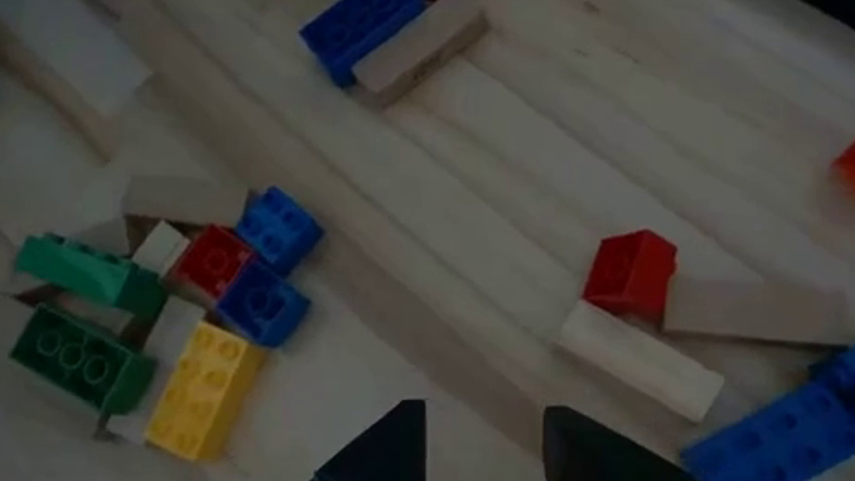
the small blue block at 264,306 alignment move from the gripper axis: left 9.7 cm; down 4.4 cm
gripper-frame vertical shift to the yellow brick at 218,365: down 6.8 cm
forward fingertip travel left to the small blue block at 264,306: 19.1 cm
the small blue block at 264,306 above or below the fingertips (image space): above
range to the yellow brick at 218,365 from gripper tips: 22.0 cm
